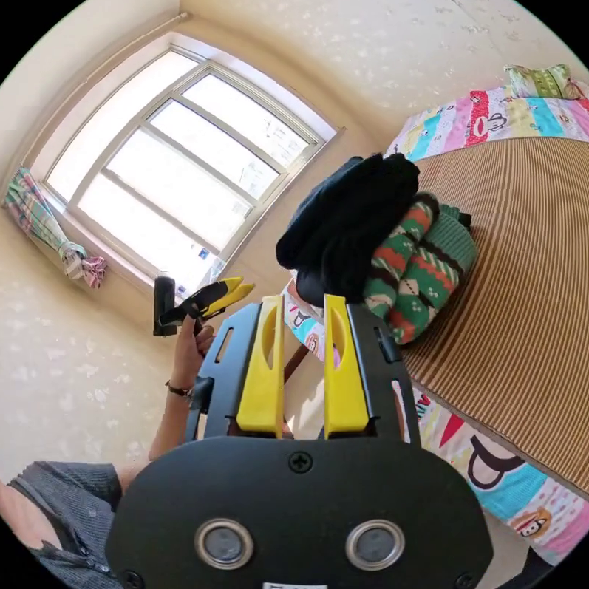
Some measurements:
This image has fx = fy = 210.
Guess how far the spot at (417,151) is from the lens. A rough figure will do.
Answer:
Its depth is about 84 cm.
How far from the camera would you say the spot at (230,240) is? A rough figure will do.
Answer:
Close to 155 cm.
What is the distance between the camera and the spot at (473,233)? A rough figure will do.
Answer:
The spot at (473,233) sits about 39 cm away.
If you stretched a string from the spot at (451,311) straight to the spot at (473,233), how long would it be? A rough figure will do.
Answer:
Straight line: 23 cm.
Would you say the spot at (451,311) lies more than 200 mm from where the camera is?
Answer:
Yes.
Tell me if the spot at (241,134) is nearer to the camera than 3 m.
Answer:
Yes.
